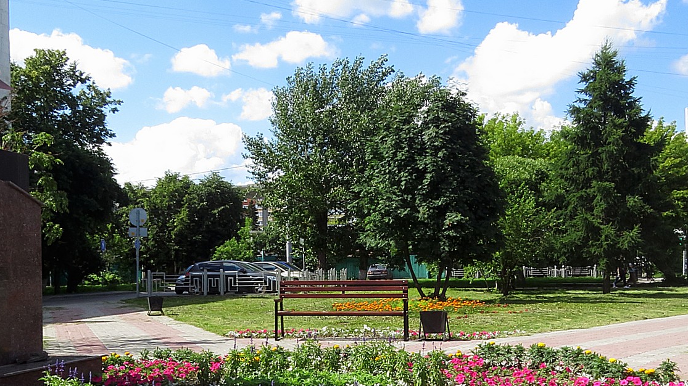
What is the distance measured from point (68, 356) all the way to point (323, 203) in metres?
27.1

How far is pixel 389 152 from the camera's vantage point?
24.0 meters

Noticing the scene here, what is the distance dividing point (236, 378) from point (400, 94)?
20964 mm

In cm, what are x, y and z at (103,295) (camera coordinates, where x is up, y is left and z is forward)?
(-470, 1103, 3610)

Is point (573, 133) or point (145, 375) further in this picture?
point (573, 133)

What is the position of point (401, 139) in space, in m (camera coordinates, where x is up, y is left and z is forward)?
(1.65, -1.76, 23.79)

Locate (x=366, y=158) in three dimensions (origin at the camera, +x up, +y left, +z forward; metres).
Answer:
(1.18, -0.77, 26.81)

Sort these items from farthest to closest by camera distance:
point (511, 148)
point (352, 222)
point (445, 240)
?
point (511, 148)
point (352, 222)
point (445, 240)

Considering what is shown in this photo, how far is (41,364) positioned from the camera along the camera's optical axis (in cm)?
754

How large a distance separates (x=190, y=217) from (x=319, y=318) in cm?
3518

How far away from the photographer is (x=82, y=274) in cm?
3906

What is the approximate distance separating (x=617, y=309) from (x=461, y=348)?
10.7 metres

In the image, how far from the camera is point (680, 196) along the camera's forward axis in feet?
140

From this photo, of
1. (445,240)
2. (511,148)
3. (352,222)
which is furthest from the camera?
(511,148)

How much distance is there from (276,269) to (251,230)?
11.3 metres

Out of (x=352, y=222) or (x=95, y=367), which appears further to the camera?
(x=352, y=222)

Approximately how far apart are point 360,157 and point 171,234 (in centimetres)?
2186

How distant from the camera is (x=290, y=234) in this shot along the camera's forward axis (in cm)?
3583

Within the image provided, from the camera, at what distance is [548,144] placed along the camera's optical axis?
47.9m

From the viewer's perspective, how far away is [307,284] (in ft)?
46.1

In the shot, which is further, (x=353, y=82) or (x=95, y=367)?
(x=353, y=82)

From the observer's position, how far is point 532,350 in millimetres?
9280

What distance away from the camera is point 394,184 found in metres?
23.6
